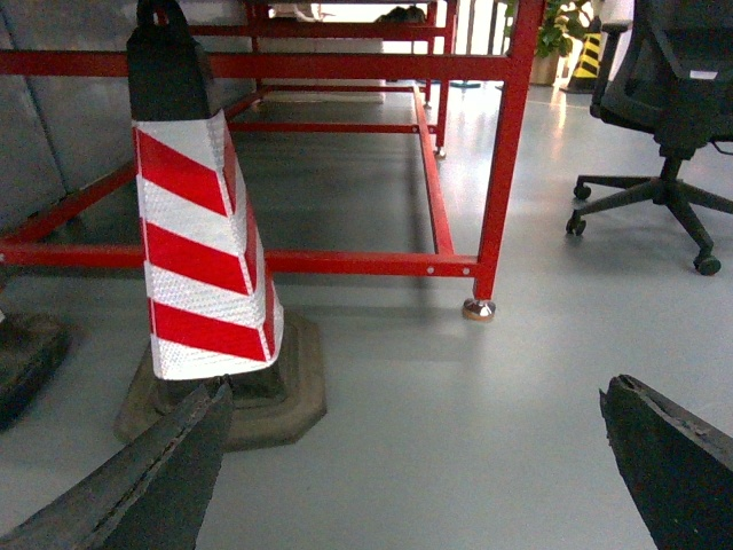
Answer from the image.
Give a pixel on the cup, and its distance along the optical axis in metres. not found
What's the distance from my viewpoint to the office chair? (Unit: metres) 1.22 m
